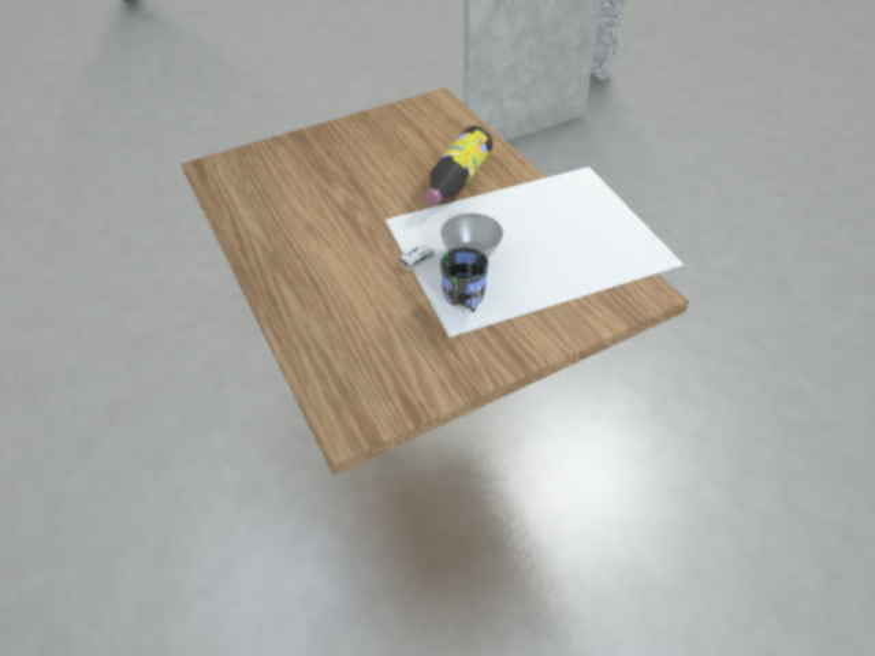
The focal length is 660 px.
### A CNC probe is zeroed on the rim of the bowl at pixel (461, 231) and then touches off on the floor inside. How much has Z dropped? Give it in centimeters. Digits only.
4.6

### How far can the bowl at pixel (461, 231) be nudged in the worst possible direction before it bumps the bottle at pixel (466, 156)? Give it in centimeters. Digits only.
7.3

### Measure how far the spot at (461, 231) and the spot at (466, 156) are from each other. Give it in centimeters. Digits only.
18.3

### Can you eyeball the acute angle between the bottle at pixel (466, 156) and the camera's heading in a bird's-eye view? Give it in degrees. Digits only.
27

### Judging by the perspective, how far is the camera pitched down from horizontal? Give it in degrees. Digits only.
47

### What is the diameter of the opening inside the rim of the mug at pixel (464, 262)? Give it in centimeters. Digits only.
7.6

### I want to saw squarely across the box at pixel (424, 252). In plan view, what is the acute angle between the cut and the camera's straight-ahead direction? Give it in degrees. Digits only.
40

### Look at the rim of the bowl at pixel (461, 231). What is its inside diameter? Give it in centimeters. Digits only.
10.8

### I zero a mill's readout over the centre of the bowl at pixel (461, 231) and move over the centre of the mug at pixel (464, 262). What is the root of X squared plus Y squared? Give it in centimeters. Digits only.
9.8

